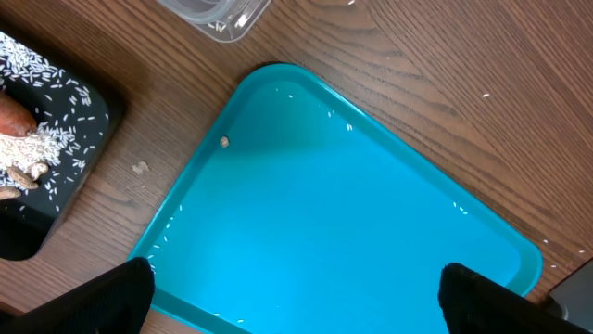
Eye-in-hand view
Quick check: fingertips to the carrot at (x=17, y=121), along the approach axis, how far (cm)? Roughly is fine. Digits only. 18
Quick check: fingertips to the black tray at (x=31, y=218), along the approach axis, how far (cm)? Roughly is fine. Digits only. 18
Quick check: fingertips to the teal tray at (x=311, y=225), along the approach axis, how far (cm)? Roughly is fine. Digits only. 20
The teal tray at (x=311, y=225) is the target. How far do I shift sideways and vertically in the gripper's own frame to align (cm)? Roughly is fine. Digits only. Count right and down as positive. 2, 13
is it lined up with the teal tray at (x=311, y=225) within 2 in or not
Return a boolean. False
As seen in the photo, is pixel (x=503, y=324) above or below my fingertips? Below
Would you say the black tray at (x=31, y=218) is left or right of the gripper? left
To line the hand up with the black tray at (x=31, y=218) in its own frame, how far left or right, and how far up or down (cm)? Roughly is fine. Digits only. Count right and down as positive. -27, 11
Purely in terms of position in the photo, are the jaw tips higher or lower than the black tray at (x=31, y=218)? Lower
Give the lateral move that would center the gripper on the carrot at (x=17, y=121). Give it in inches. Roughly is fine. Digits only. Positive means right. -9
